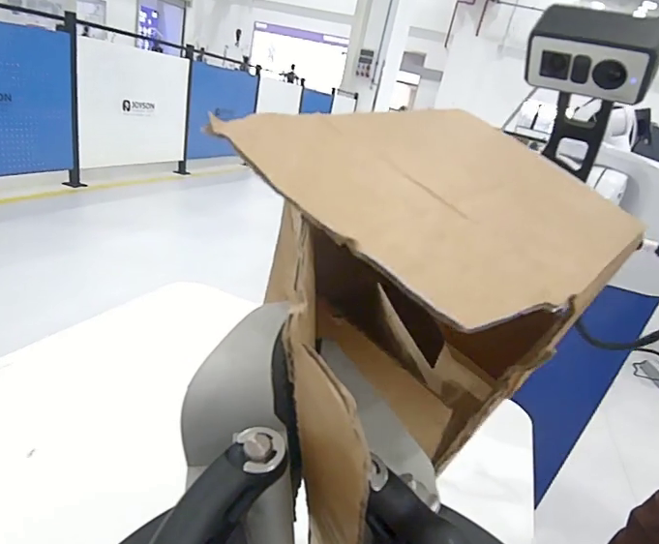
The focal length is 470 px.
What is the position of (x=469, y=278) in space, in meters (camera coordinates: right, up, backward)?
(0.025, -0.001, -0.083)

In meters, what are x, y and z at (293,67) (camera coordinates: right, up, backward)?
(-0.480, 2.683, -6.536)

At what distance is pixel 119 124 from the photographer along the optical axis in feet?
11.984

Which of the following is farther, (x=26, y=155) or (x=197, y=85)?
(x=197, y=85)

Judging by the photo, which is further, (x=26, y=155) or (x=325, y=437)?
(x=26, y=155)

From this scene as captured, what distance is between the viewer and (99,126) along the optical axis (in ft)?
11.429

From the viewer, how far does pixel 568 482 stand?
1543mm

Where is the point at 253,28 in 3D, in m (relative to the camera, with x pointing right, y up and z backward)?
(-1.039, 3.266, -6.694)

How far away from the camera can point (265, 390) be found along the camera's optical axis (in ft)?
0.339

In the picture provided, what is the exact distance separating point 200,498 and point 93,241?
9.302ft

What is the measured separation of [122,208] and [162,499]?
320.3 cm

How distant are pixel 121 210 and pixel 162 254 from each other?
79.5 cm

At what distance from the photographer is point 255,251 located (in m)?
3.017

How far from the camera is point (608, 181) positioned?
15.39 inches

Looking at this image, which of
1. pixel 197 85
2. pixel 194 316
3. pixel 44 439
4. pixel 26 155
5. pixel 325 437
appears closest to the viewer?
pixel 325 437

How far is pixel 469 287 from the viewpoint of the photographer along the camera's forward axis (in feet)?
0.267

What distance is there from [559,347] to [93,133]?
346.5 centimetres

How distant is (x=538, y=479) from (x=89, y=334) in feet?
4.025

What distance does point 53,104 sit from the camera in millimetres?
3085

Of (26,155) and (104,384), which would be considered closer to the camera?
(104,384)

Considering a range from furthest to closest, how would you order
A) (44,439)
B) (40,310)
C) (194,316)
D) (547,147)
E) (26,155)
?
(26,155) → (40,310) → (194,316) → (44,439) → (547,147)

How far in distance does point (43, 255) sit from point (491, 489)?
2471mm

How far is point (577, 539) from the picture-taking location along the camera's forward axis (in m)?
1.292
